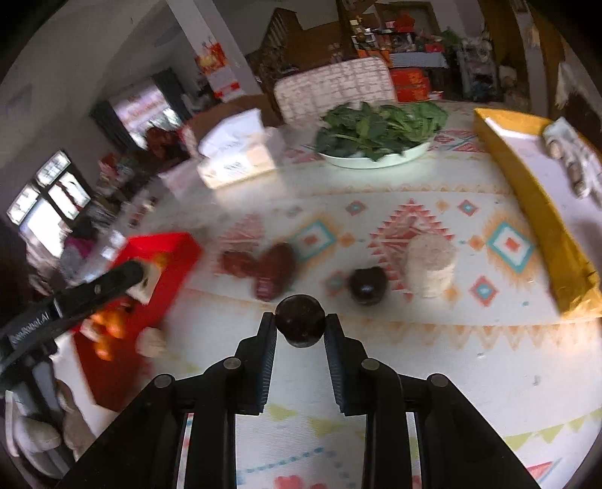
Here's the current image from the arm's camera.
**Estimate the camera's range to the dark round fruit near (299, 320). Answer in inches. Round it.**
The dark round fruit near (299, 320) sits about 4 inches away.

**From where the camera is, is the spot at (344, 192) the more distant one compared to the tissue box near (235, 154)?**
No

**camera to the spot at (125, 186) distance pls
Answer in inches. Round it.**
I'd estimate 123 inches.

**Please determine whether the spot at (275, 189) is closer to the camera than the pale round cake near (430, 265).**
No

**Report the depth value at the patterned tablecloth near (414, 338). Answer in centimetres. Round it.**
12 centimetres from the camera.

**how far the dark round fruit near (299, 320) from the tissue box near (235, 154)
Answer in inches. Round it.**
~12 inches

